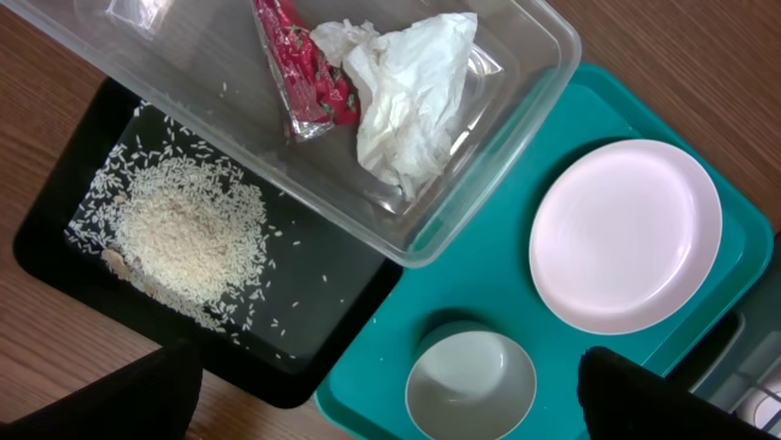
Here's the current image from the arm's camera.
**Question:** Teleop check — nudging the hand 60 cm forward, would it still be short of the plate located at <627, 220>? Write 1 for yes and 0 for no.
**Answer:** 0

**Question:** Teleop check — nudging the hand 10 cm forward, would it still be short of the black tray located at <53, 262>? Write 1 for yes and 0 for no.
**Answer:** 1

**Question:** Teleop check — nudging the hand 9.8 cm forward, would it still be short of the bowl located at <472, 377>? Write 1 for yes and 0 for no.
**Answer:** 1

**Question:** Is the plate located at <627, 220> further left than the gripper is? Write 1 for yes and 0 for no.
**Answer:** 0

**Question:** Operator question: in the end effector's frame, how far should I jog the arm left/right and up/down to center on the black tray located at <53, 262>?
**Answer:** 29.7 cm to the left, 11.1 cm down

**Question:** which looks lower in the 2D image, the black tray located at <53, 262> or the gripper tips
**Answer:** the gripper tips

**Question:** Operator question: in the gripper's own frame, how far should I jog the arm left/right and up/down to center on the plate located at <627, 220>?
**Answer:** 22.8 cm to the right, 9.5 cm down

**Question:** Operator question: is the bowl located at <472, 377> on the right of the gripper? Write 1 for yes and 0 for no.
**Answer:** 1

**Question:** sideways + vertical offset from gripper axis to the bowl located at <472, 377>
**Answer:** 8.3 cm to the right, 25.0 cm down

